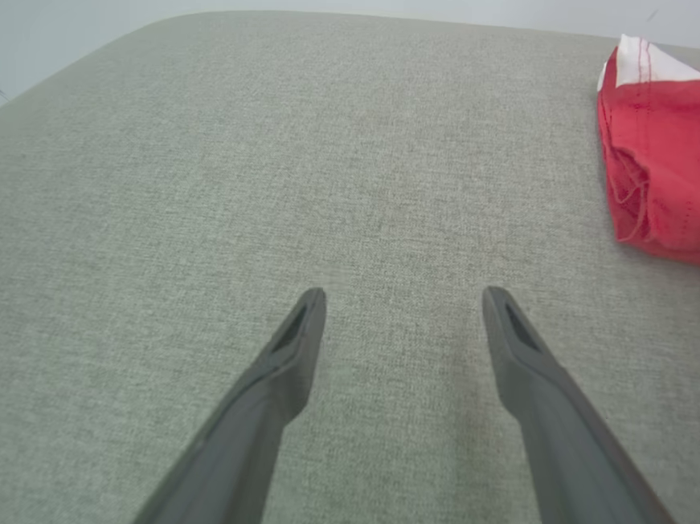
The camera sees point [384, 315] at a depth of 15 centimeters.
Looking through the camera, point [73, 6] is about 62 centimeters away.
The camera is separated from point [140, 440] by 13 centimeters.
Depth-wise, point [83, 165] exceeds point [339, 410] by 9 centimeters.
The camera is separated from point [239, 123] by 23 centimeters.
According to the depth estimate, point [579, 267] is 15 centimeters from the camera.
